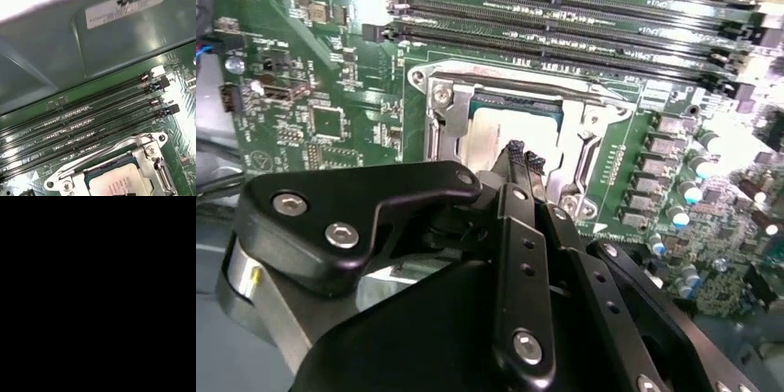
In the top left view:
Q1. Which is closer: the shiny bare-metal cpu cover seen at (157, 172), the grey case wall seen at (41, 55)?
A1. The grey case wall.

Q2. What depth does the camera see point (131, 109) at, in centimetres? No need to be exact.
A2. About 19 centimetres.

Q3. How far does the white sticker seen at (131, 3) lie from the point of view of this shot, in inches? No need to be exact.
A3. That's 3 inches.

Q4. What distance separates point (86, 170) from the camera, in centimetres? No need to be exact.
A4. 18 centimetres, roughly.

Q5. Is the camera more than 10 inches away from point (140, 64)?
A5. No.

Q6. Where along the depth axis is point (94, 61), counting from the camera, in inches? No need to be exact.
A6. Estimated at 6 inches.

